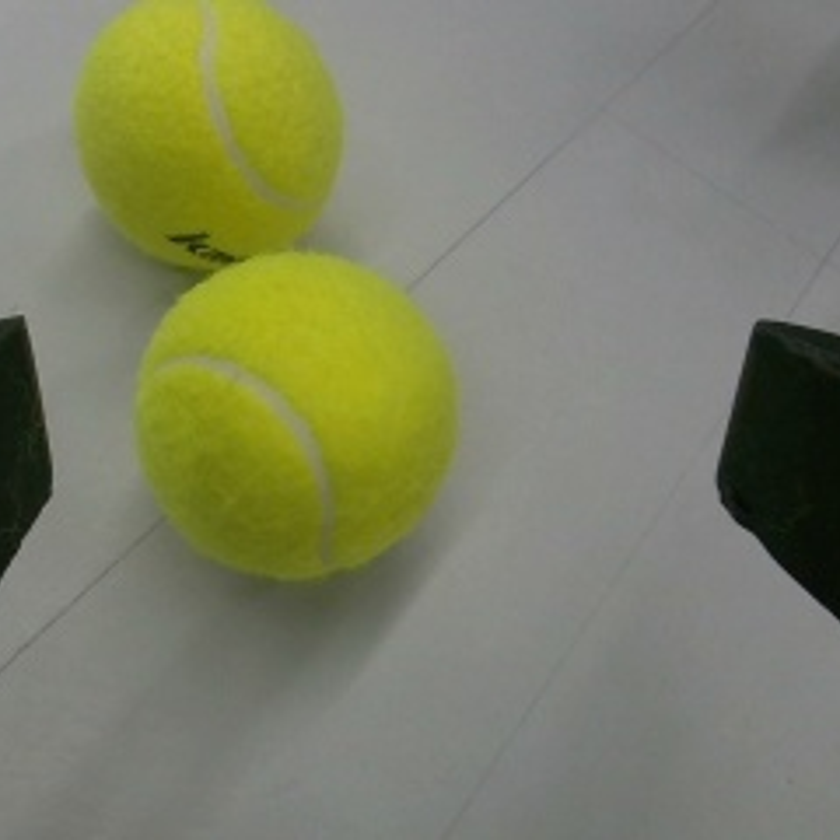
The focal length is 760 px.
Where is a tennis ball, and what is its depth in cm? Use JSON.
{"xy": [295, 400], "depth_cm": 12.9}
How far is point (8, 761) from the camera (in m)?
0.15
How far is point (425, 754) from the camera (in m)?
0.17
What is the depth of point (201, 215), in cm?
17.4
